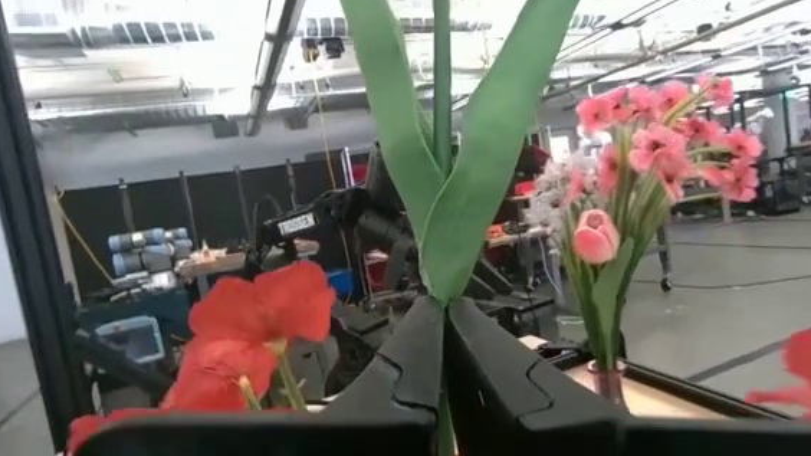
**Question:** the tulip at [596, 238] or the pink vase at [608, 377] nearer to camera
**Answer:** tulip

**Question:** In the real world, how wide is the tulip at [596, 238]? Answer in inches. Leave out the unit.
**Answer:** 1.3

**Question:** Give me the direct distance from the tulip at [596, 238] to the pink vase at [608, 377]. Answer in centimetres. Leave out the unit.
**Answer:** 15.6

